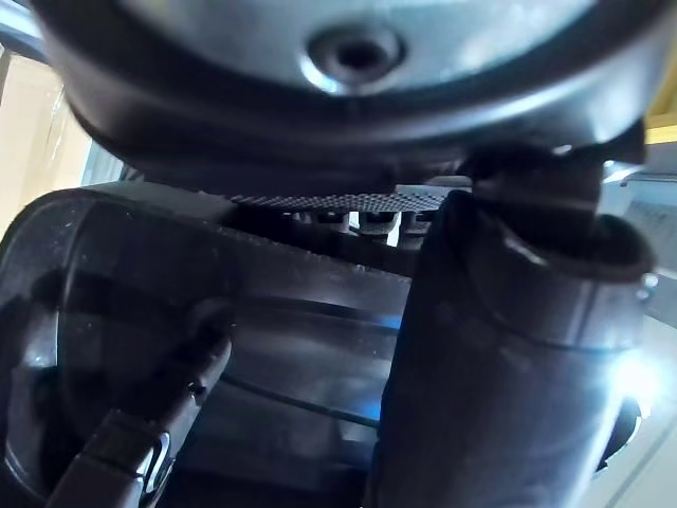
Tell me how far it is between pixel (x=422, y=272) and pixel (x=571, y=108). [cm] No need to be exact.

4 cm

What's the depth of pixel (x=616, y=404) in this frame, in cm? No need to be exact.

6 cm

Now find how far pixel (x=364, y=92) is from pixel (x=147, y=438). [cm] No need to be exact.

11 cm

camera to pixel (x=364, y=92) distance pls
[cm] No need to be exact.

4 cm

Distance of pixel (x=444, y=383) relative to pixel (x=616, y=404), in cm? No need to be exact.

3 cm

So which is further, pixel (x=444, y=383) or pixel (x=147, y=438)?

pixel (x=147, y=438)

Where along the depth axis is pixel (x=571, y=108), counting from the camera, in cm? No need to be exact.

4 cm

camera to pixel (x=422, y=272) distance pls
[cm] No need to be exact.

7 cm

